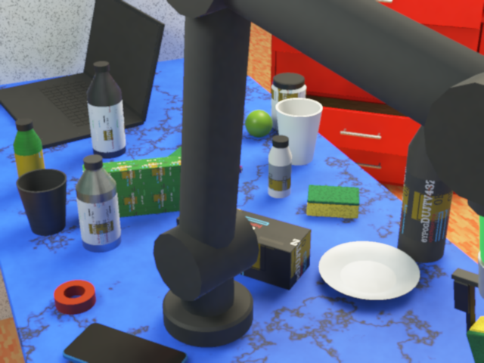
[request] Check if the ball at (259,123) is closer to camera than the bottle at (27,147).
[reply] no
[request] How far from the camera would you say the point at (57,213) is? Give it in feet. Just the number.
[reply] 4.2
[request] What's the straight distance from the point at (114,351) over to the ball at (259,123)? Give it in feet. Just the number.
[reply] 2.3
[request] How much distance separates the camera from the point at (53,170)? Give it in feet. Just the number.
[reply] 4.3
[request] Give an estimate of the distance between the point at (172,333) and the bottle at (27,147). Give it in feet. Just the number.
[reply] 1.7
